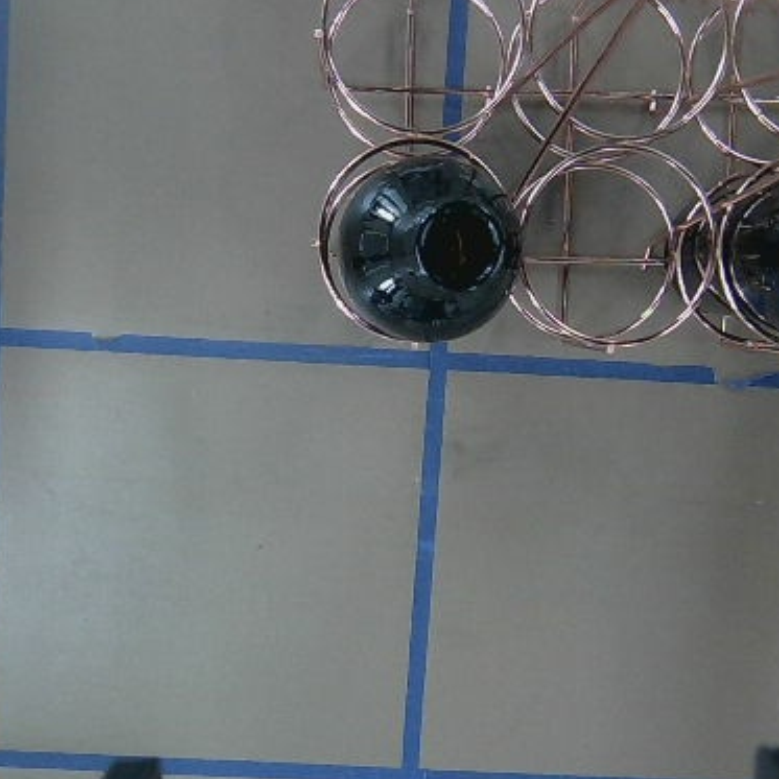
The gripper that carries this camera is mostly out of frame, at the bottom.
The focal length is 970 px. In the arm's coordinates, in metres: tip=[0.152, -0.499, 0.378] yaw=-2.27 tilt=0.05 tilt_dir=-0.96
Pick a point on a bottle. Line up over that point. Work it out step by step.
Bottle: pixel (429, 228)
Going straight down, the gripper lands at: (396, 496)
Error right in the image ≈ 0.005 m
Error up in the image ≈ 0.107 m
Image right, in the arm's axes = (cos(yaw), sin(yaw)) = (cos(-2.27), sin(-2.27)) = (-0.644, -0.765)
Image up, in the arm's axes = (-sin(yaw), cos(yaw)) = (0.765, -0.644)
Move = error right × image right + error up × image up = 0.005 × (-0.644, -0.765) + 0.107 × (0.765, -0.644) = (0.079, -0.073) m
Goal = tip + move = (0.152, -0.499) + (0.079, -0.073) = (0.231, -0.572) m
Distance to move = √(0.079² + (-0.073)²) = 0.108 m
Already lined up (within 0.02 m)? 0.108 ≥ 0.02, so no
